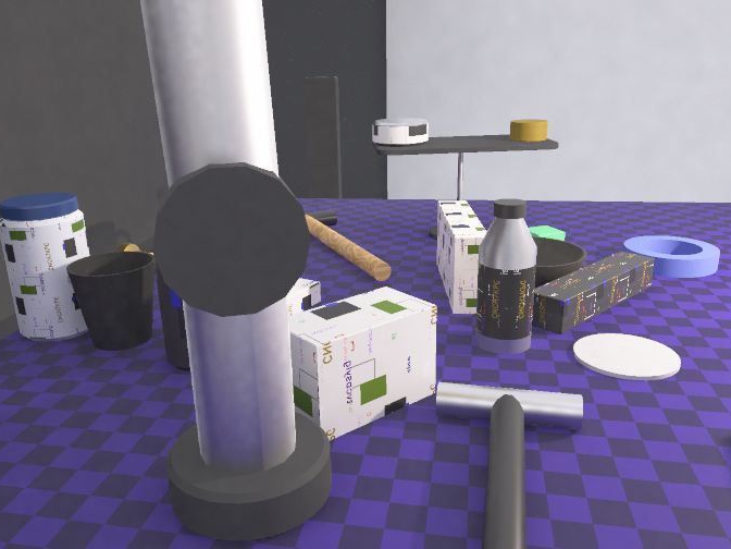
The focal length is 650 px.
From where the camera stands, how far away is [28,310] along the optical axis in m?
0.664

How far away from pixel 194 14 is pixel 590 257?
2.429ft

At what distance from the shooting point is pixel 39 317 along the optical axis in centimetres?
66.5

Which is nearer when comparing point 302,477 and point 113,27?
point 302,477

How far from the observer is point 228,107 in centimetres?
33.2

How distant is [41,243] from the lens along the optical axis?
0.643 m

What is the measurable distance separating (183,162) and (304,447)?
0.663 feet

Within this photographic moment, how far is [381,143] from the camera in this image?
3.192ft

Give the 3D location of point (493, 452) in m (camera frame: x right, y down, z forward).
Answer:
(0.087, 0.121, 0.443)

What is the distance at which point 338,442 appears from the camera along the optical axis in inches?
19.44

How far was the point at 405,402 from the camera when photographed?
0.541 meters

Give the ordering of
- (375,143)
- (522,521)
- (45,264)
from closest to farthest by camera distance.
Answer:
(522,521) → (45,264) → (375,143)

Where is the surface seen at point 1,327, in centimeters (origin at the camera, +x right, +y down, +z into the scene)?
(-46.0, 6.7, 79.8)

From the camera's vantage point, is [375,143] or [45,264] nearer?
[45,264]

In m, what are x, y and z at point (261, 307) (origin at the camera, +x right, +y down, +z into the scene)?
(-0.057, 0.018, 0.355)

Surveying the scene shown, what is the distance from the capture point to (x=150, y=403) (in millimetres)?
553

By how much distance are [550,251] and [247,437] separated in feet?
1.923

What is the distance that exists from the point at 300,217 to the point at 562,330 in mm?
418

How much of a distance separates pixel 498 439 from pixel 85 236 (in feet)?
1.594

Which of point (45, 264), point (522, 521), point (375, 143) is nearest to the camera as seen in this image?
point (522, 521)

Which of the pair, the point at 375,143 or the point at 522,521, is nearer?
the point at 522,521

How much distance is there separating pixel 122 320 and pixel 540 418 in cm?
41.1

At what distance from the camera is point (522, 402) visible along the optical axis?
504 millimetres
